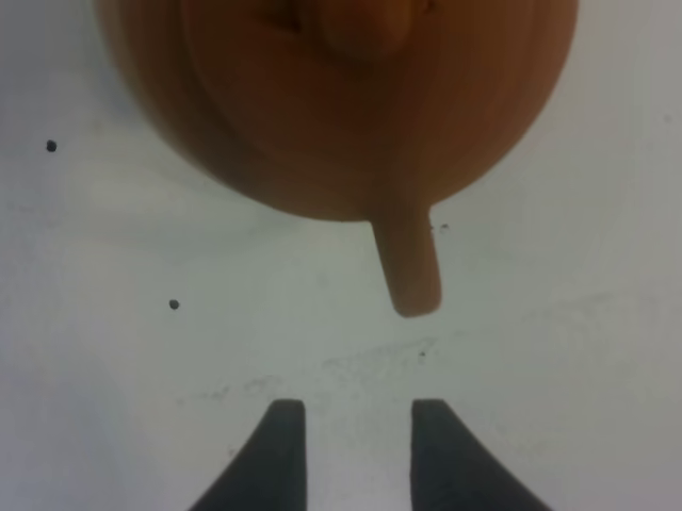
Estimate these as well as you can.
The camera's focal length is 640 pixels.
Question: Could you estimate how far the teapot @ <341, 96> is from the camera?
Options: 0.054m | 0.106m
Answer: 0.106m

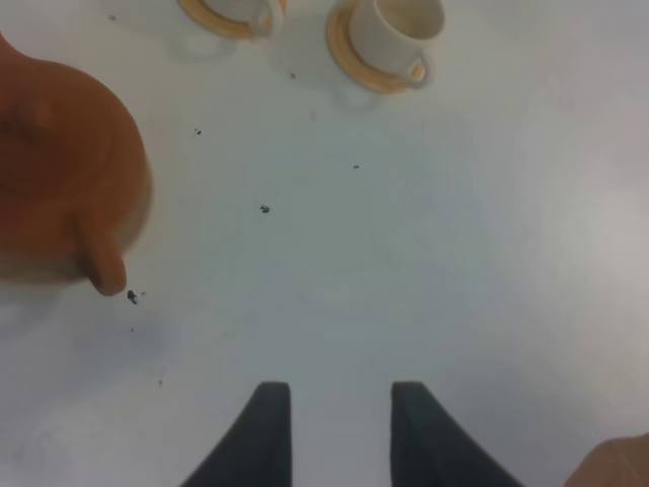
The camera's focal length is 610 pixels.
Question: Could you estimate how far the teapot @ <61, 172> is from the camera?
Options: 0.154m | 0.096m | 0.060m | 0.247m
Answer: 0.247m

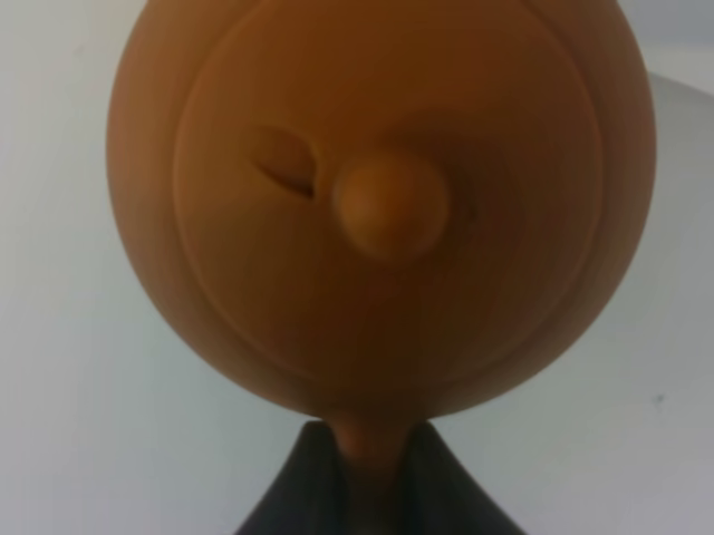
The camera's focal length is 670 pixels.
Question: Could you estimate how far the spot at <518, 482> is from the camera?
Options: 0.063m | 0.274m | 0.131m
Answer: 0.274m

